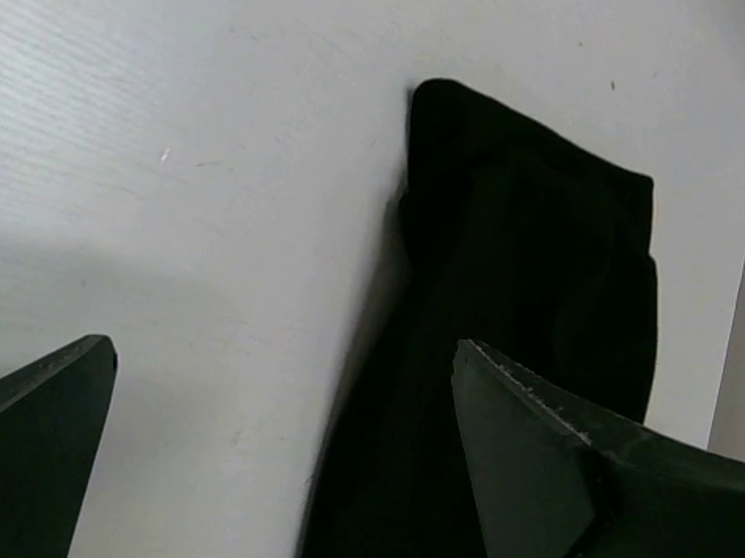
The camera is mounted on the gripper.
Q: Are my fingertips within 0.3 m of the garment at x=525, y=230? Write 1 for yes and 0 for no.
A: 1
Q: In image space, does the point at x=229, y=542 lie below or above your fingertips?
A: below
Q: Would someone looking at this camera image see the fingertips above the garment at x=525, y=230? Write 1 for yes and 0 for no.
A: 0
